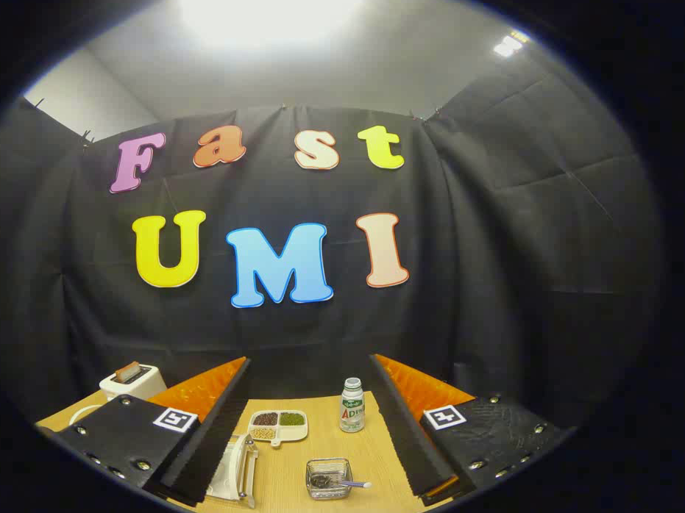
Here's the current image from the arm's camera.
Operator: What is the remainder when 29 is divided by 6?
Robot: The remainder is 5, because 6 times 4 is 24.
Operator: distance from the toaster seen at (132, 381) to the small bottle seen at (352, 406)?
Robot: 552 millimetres
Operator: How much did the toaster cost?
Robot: Can't tell from the photo.
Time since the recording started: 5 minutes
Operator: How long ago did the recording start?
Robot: 5 minutes ago
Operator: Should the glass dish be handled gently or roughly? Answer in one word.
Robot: Gently
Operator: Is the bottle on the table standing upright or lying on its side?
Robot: The bottle is standing upright.
